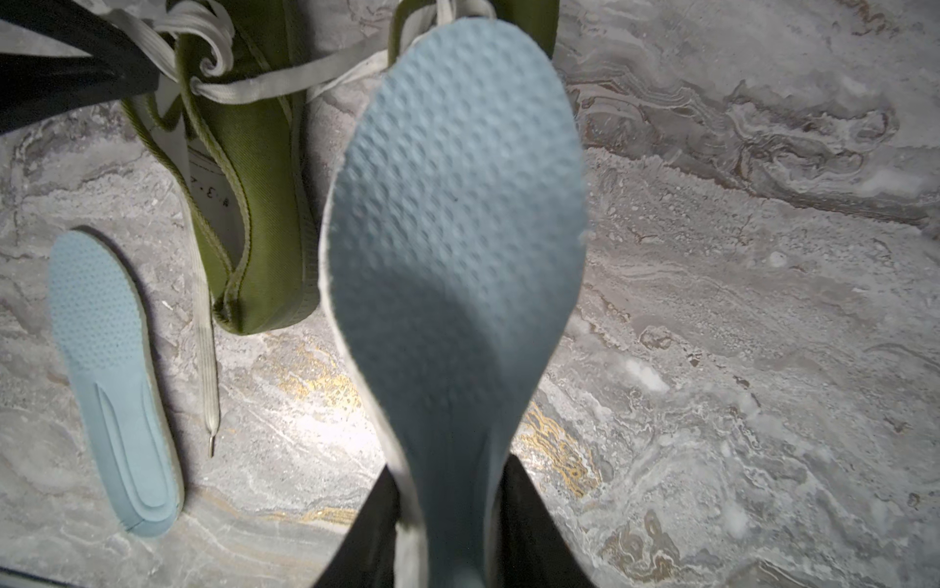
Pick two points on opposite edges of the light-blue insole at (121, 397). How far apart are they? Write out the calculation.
Physical size ≈ 24.5 cm
Edges: (68, 231), (165, 530)
Apparent size = √((165 − 68)² + (530 − 231)²) = 314 px
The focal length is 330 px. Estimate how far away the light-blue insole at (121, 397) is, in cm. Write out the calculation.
Distance from the camera = focal length × physical size ÷ apparent size = 330 × 24.5 ÷ 314 = 25.7 cm
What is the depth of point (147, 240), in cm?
27.2
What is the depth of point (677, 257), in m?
0.235
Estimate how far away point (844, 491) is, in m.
0.230
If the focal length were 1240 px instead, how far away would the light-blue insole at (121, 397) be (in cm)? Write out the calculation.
Distance from the camera = focal length × physical size ÷ apparent size = 1240 × 24.5 ÷ 314 = 96.8 cm
